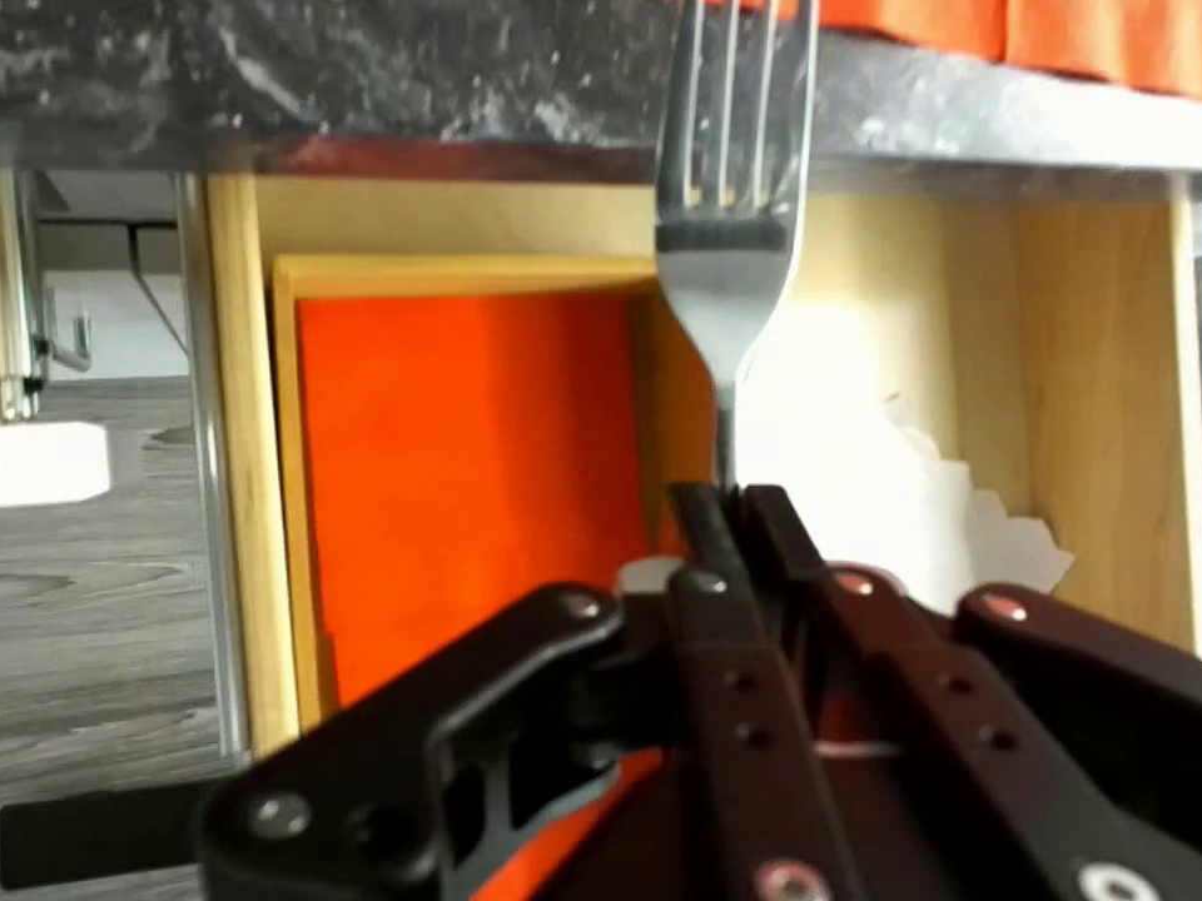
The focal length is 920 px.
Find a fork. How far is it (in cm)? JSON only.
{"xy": [734, 183], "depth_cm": 17.2}
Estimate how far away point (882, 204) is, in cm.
42.7
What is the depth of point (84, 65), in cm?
18.1
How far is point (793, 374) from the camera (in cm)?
40.8
